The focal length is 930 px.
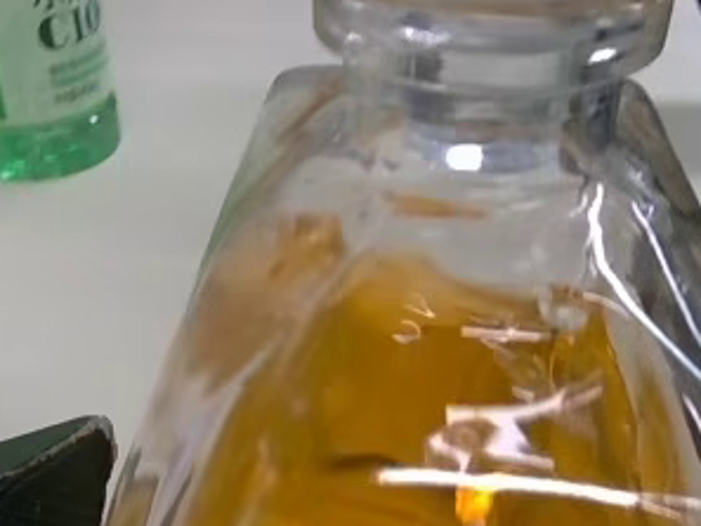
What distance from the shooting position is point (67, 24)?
33.8 cm

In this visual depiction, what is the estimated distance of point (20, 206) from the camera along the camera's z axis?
336mm

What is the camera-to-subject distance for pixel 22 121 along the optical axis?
0.341m

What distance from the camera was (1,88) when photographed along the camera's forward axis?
1.095 feet
